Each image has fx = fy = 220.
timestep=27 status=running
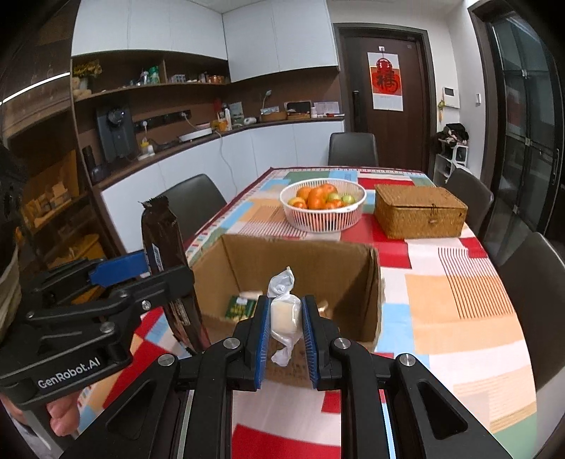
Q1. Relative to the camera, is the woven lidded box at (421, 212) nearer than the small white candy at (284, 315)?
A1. Nope.

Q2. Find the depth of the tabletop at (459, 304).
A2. 30.9 centimeters.

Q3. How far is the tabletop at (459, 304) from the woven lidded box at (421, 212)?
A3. 24.4 centimeters.

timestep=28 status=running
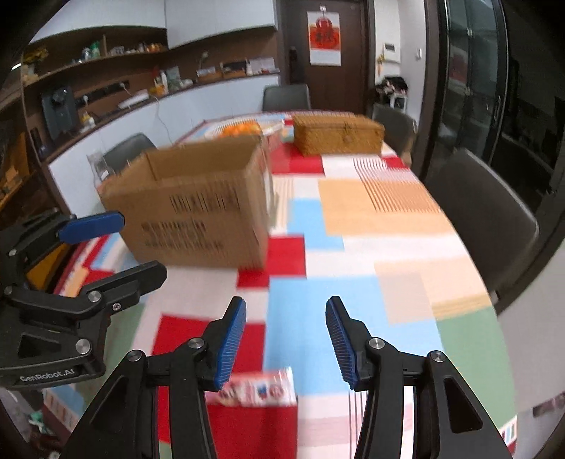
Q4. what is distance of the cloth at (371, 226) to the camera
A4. 35.9 centimeters.

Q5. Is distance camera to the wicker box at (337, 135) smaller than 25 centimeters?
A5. Nope.

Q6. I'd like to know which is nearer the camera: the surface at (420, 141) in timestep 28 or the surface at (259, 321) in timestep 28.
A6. The surface at (259, 321) in timestep 28.

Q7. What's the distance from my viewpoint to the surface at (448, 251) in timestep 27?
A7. 43.4 centimeters.

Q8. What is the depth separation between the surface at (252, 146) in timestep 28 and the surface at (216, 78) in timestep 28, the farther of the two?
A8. 124.1 centimeters.

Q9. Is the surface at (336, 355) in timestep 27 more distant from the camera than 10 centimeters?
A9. Nope.

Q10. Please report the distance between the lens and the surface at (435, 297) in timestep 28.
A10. 25.0 centimeters.

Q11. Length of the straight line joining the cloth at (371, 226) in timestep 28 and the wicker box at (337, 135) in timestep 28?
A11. 31.6 centimeters.

